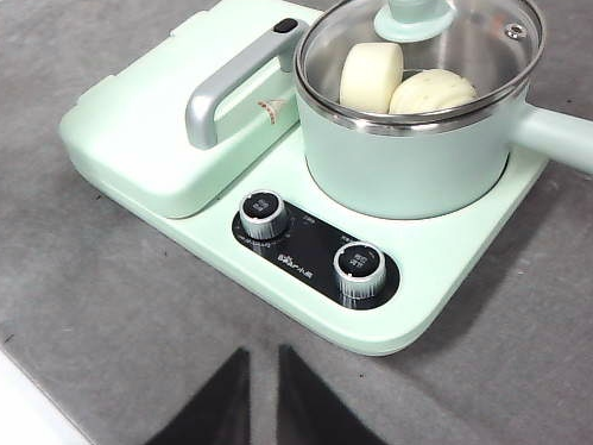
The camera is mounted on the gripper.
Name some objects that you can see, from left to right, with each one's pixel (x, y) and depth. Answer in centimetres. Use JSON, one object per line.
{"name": "pale yellow food piece", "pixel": [371, 71], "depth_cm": 38.2}
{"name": "pale yellow food piece", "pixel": [430, 89], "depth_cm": 36.1}

